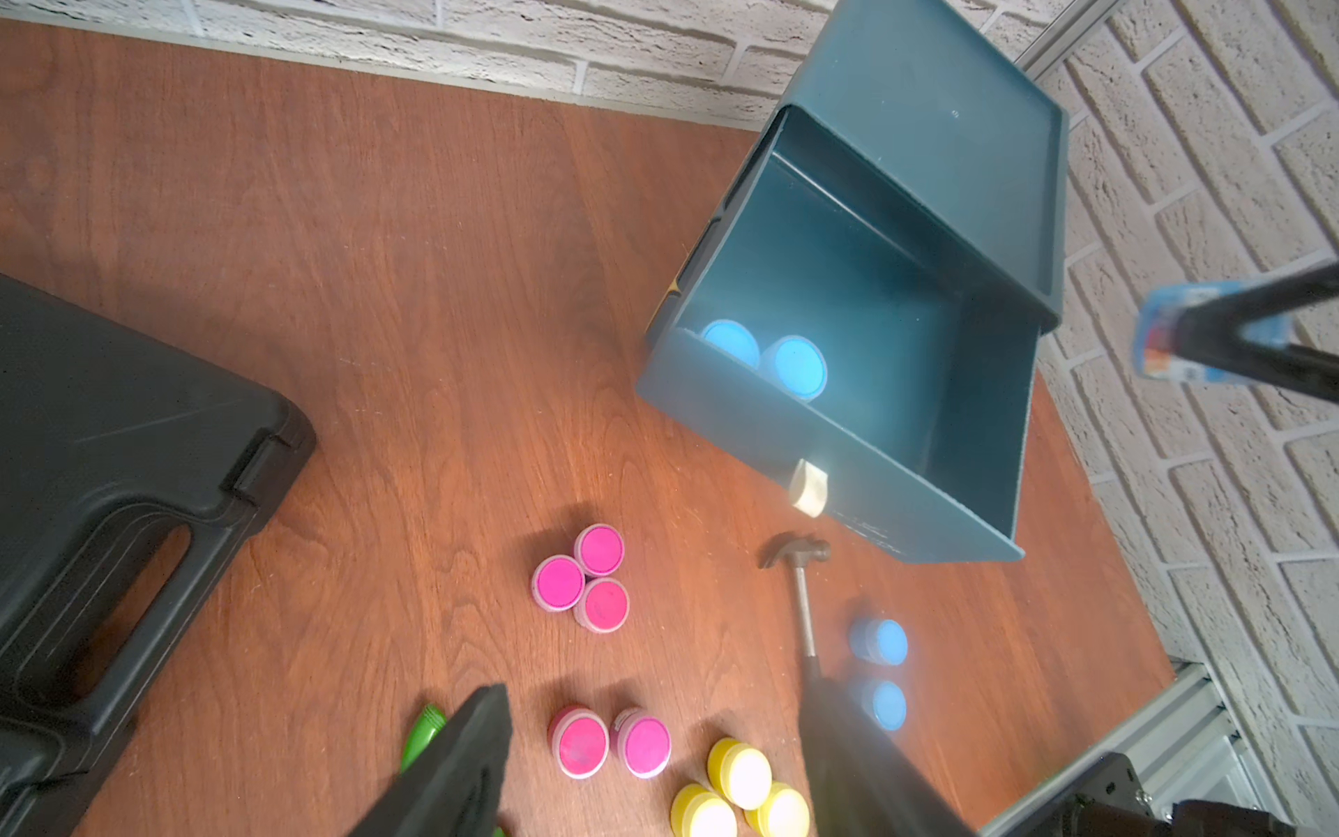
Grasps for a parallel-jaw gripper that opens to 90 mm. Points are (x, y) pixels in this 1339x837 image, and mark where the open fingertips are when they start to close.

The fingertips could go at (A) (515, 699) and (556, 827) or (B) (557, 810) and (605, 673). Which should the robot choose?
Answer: B

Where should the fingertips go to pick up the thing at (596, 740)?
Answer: [[541, 771], [605, 700]]

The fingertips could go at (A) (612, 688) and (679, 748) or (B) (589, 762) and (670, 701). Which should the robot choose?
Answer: A

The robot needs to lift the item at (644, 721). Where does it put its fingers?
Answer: [[614, 771], [656, 707]]

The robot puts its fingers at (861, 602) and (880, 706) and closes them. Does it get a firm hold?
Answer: No

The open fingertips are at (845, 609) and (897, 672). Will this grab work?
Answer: Yes

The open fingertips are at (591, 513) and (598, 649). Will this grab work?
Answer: Yes

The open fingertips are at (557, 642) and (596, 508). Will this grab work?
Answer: Yes

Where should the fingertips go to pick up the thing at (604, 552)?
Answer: [[577, 521], [581, 642]]

